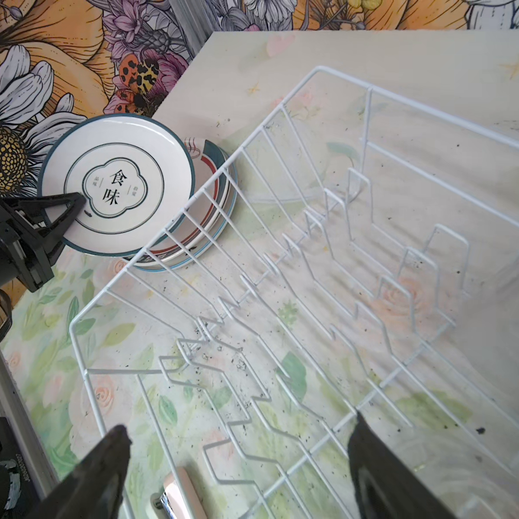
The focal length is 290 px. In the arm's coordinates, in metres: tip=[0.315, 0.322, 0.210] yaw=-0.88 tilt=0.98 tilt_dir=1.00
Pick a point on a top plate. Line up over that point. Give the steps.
Top plate: pixel (123, 184)
Where the gripper would land: (324, 430)
Offset right in the picture ≈ -0.197 m
Offset up in the picture ≈ 0.253 m
Picture right, in the arm's axes = (cos(yaw), sin(yaw)) = (cos(-0.88), sin(-0.88)) = (0.637, -0.771)
Picture up, in the arm's axes = (-sin(yaw), cos(yaw)) = (0.771, 0.637)
Move = offset right × picture right + offset up × picture up = -0.197 × (0.637, -0.771) + 0.253 × (0.771, 0.637) = (0.070, 0.313) m
Goal = tip + move = (0.315, 0.322) + (0.070, 0.313) = (0.385, 0.635) m
Length of the move = √(0.070² + 0.313²) = 0.321 m
Already lined up (within 0.02 m)? 0.321 ≥ 0.02, so no
